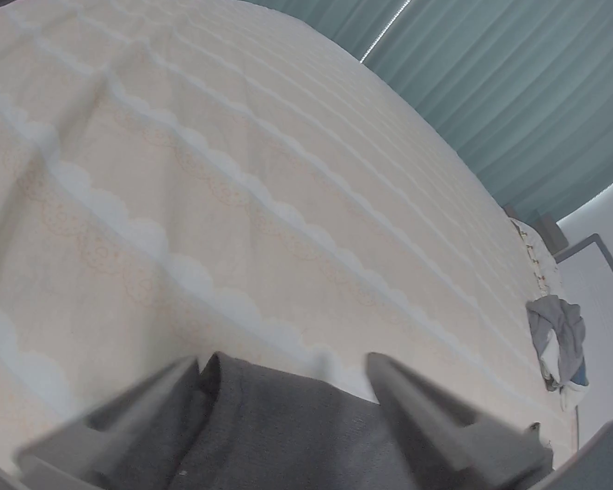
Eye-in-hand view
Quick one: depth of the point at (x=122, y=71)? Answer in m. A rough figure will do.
Approximately 0.14 m
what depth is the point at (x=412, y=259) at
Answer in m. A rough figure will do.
Approximately 0.23 m
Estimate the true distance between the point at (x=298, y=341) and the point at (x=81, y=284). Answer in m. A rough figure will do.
Approximately 0.11 m
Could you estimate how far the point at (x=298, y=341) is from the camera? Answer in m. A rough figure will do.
Approximately 0.13 m
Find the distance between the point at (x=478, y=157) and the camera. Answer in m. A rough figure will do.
Approximately 1.28 m
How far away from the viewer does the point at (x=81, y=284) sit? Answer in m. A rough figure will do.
Approximately 0.08 m
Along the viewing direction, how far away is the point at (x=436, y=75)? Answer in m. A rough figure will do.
Approximately 1.08 m
